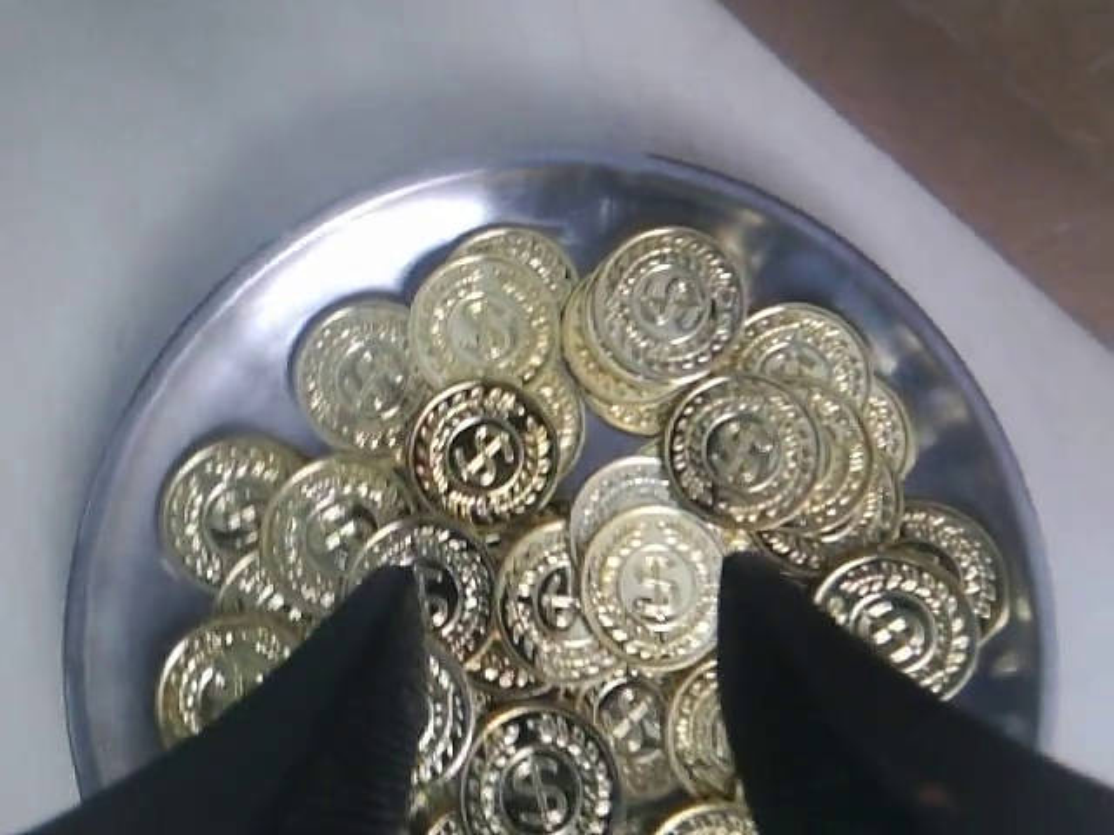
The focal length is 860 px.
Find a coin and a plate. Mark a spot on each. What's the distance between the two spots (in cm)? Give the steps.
Coin: pixel (218, 491), depth ≈ 19.2 cm
Plate: pixel (218, 381), depth ≈ 19.3 cm
Gap in the image plane ≈ 2.4 cm
Depth gap = 19.3 - 19.2 = 0.1 cm
Total distance = sqrt(gap in the image plane^2 + depth gap^2) = sqrt(2.4^2 + 0.1^2) = 2.4 cm
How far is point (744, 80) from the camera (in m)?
0.210
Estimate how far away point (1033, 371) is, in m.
0.201
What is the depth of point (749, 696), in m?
0.103
